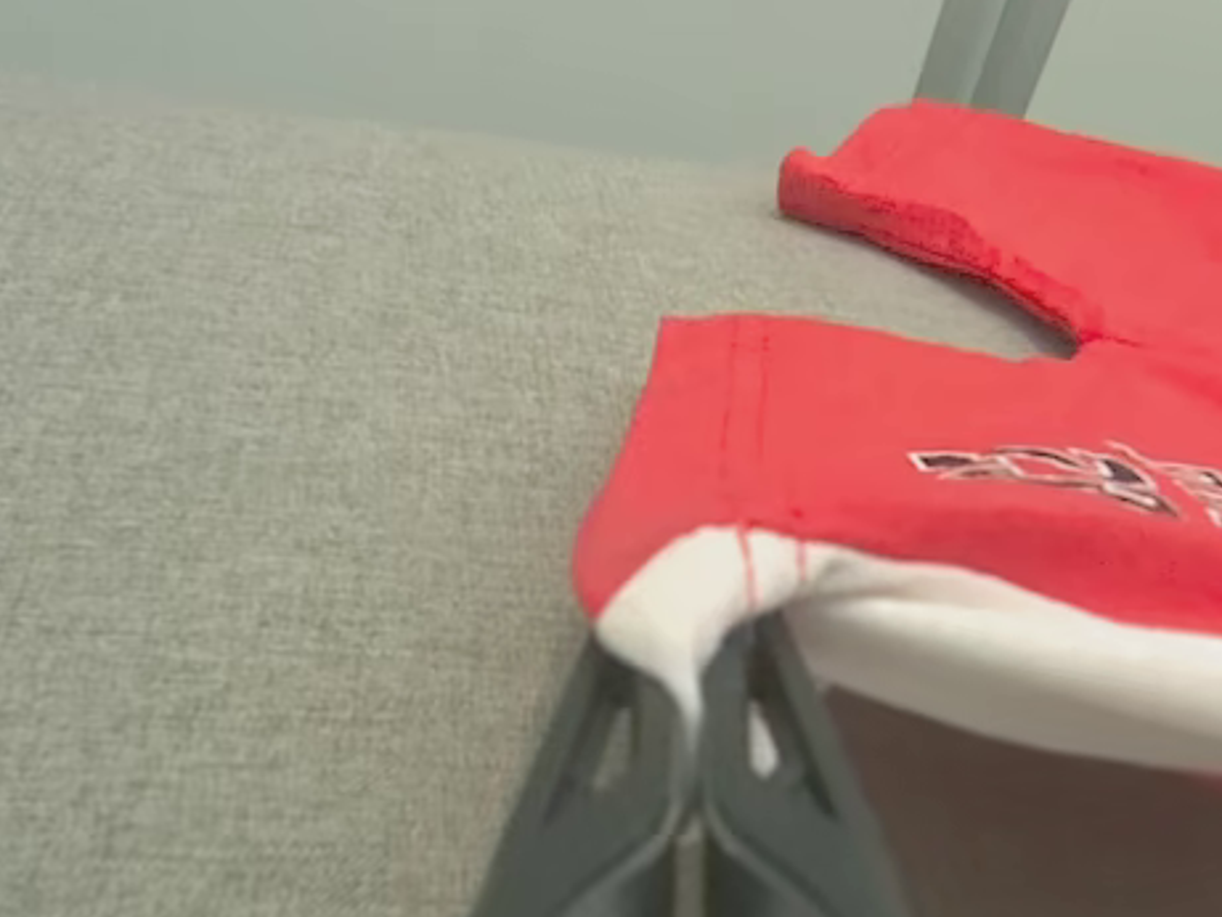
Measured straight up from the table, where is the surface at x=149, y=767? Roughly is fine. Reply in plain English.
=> Its height is 0 centimeters.
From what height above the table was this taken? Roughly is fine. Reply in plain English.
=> It's 13 centimeters up.
